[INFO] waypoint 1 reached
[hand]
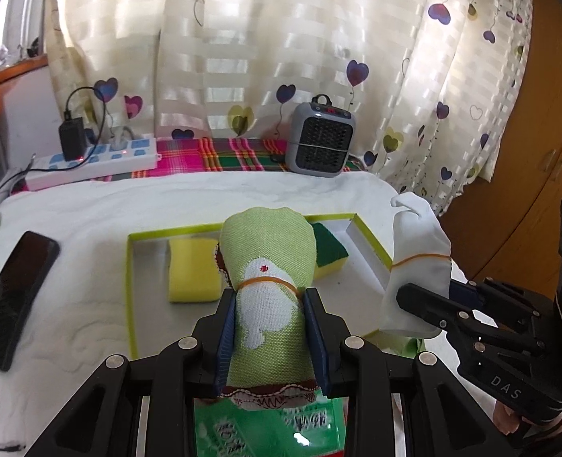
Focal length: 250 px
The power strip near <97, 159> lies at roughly 309 millimeters from the camera.
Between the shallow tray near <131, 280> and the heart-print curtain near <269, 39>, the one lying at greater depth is the heart-print curtain.
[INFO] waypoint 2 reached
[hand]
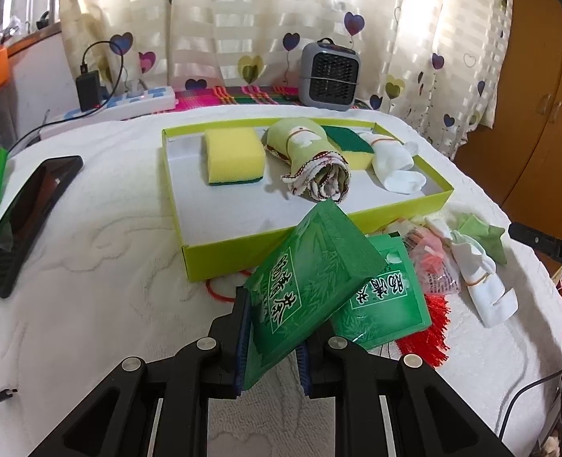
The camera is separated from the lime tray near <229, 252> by 133 millimeters.
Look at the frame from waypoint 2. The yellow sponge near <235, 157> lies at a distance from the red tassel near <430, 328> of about 200 millimeters.
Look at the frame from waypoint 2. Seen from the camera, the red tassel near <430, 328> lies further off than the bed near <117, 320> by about 27 millimeters.
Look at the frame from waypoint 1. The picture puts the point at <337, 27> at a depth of 370 millimeters.
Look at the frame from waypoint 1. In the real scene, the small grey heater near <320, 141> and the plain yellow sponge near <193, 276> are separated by 317 millimeters, point to point.
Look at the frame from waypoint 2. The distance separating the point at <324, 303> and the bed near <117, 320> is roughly 123 millimeters.
